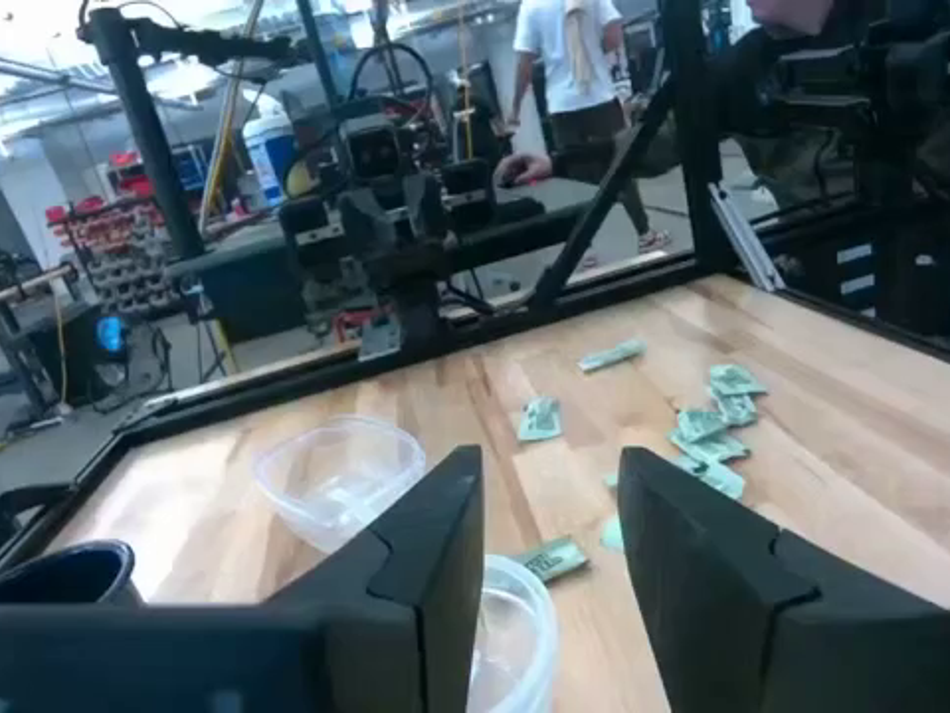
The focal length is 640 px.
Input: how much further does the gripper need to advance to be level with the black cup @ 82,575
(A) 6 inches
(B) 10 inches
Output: A
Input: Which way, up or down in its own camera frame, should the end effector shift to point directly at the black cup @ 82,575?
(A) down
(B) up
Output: A
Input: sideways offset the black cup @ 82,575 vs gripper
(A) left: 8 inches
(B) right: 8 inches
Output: A
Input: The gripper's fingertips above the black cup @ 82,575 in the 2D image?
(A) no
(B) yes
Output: B
